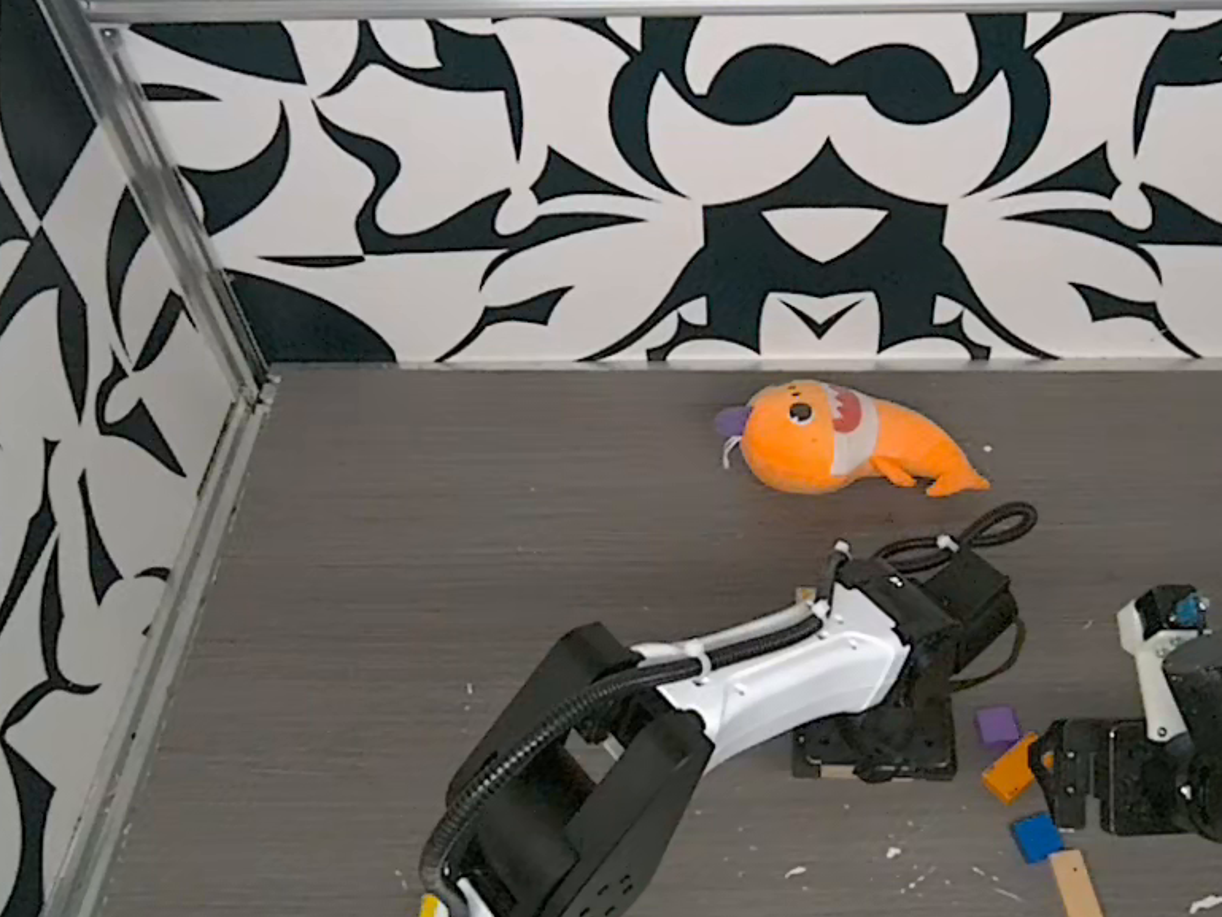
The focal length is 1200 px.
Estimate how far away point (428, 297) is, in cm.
122.0
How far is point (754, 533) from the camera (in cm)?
109.8
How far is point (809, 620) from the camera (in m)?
0.65
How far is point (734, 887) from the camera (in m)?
0.90
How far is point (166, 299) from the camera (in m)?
1.14
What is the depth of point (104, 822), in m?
0.99
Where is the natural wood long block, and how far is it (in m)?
(1081, 897), 0.883 m
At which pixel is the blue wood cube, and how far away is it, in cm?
(1038, 839), 90.3 cm
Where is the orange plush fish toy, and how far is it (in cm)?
(792, 437), 106.6 cm
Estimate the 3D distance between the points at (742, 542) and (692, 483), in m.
0.07
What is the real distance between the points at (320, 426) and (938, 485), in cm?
63.7
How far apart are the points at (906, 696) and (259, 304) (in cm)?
83.8
